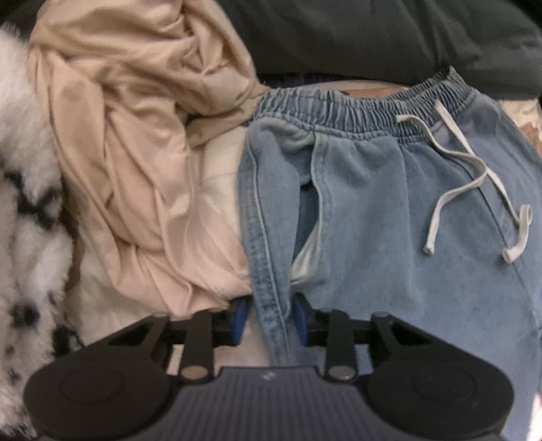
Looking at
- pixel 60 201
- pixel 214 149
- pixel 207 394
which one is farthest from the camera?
pixel 214 149

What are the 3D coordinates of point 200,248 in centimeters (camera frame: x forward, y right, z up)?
(14.2, -3.9, -0.5)

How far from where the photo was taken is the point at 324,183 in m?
0.169

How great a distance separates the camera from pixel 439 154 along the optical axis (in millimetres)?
189

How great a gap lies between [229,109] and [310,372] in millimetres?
184

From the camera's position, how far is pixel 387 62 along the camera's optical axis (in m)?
0.216

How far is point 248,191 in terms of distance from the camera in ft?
0.528

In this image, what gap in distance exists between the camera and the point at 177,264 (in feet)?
0.415

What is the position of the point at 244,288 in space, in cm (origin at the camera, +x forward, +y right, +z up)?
(13.5, -1.3, -2.7)

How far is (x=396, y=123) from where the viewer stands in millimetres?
195

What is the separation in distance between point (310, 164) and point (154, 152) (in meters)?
0.105

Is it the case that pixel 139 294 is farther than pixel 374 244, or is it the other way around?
pixel 374 244

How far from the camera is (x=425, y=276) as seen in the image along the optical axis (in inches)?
6.38

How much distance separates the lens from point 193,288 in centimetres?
13.3

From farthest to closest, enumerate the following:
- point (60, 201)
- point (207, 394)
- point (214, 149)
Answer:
point (214, 149)
point (60, 201)
point (207, 394)

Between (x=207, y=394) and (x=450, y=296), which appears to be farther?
(x=450, y=296)

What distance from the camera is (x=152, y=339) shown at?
0.073 metres

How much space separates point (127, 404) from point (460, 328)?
216 mm

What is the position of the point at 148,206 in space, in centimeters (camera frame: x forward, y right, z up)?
(12.7, -6.6, 1.8)

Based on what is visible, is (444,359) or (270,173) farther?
(270,173)

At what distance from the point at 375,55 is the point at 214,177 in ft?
0.751

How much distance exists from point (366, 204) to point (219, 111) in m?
0.131

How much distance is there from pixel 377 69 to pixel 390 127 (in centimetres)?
11.1
